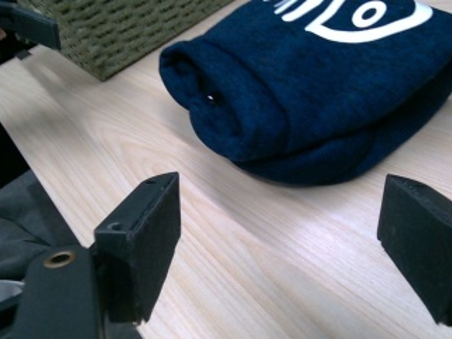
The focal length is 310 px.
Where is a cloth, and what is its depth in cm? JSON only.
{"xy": [332, 85], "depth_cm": 16.8}
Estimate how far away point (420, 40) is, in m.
0.161
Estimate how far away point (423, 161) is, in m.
0.172
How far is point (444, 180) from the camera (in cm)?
16.1
